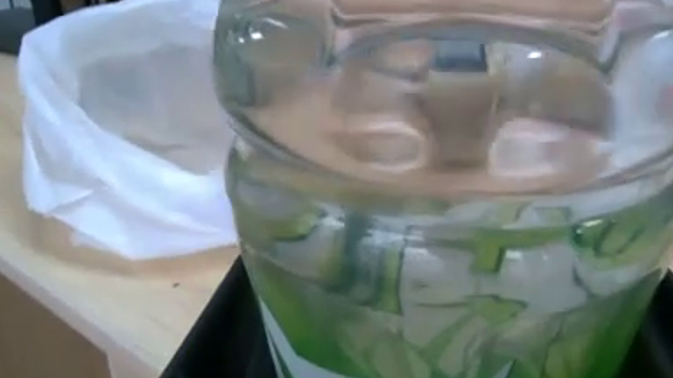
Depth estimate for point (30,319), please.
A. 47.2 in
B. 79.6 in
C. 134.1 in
A

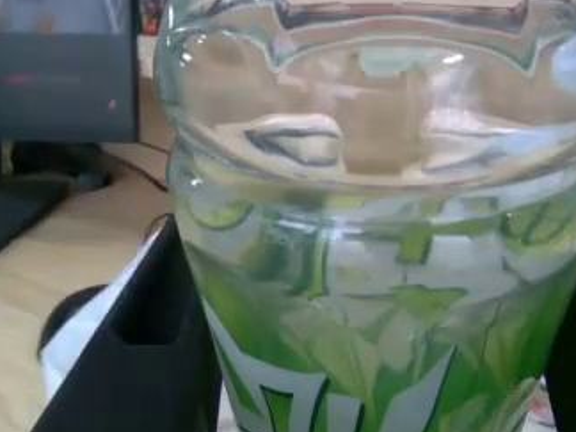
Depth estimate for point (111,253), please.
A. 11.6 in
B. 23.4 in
B

